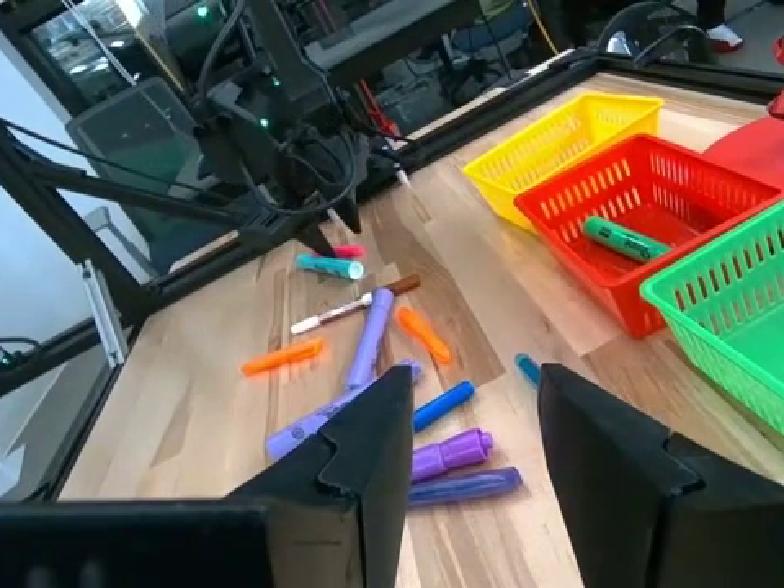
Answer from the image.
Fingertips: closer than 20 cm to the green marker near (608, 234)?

no

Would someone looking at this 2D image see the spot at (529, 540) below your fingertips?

yes

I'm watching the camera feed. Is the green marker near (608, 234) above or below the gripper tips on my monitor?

above

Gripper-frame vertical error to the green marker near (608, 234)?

4.0 cm down

